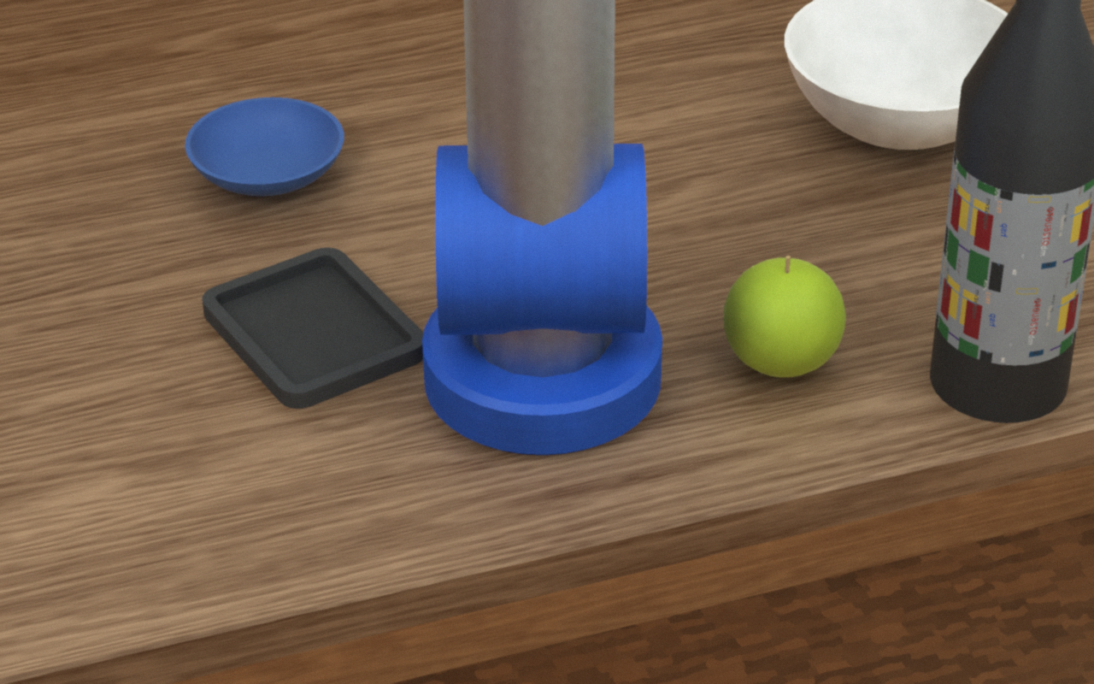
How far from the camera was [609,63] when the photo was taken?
1268 millimetres

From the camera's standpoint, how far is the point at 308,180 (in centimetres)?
152.6

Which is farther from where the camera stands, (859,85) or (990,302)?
(859,85)

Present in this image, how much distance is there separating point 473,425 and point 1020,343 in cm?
29.4

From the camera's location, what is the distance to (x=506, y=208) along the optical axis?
50.75 inches

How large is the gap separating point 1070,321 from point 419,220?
40.5 centimetres

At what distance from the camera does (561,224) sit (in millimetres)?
1290

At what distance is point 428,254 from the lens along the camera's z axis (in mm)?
1496

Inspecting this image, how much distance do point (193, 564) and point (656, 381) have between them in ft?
0.890

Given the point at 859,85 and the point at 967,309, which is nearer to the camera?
the point at 967,309

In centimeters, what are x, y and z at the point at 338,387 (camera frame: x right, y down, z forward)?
(-11.5, 2.5, 138.8)

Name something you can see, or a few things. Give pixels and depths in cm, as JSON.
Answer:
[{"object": "tray", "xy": [313, 327], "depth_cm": 143.5}]

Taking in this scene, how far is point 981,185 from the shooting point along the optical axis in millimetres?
1288

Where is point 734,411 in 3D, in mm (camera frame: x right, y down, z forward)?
(103, 38, 1378)

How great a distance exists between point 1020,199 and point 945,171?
284mm

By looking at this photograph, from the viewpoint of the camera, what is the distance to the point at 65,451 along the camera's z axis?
4.447 ft

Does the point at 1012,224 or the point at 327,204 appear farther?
the point at 327,204

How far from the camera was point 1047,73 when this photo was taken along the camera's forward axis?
1.247 m
